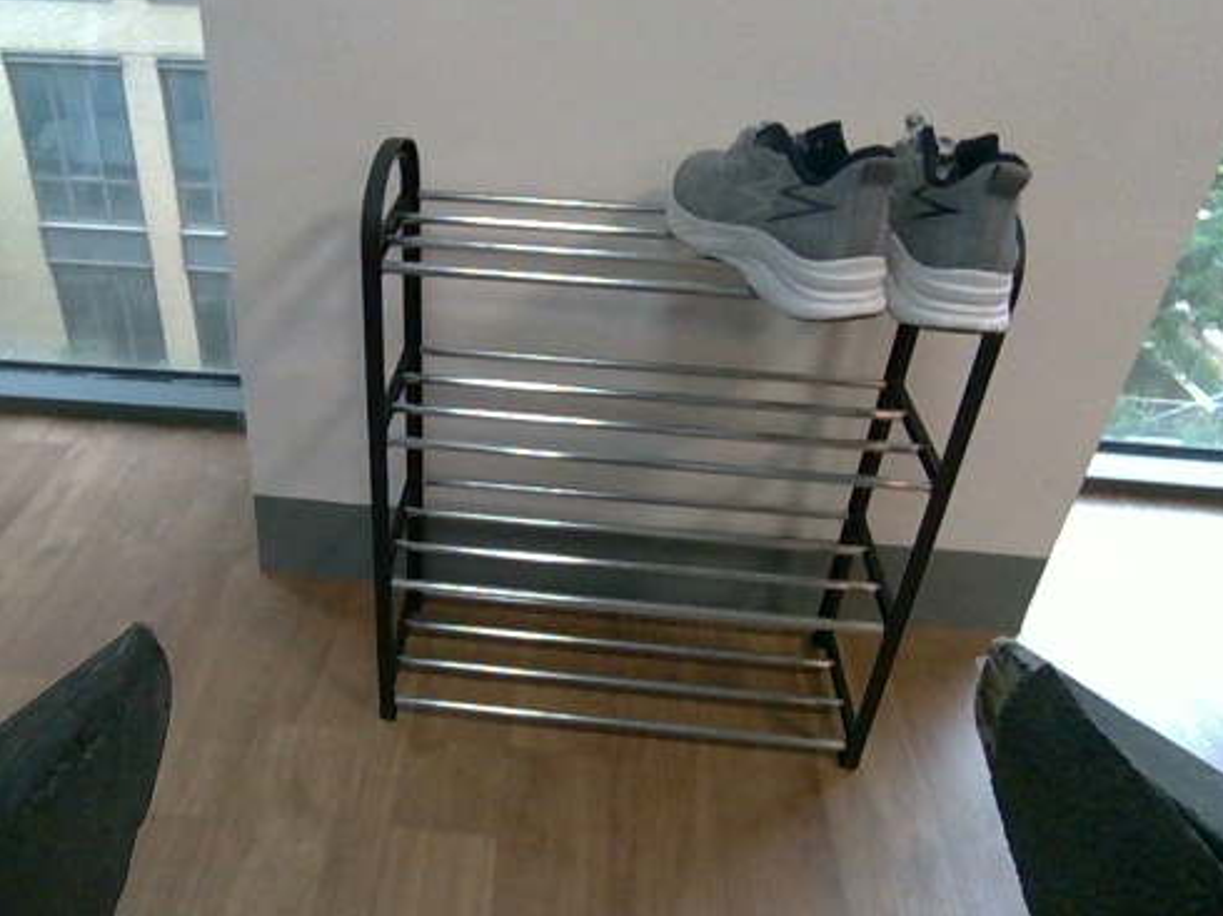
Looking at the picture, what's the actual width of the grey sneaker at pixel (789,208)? 15.3 cm
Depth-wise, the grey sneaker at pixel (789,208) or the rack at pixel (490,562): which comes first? the grey sneaker
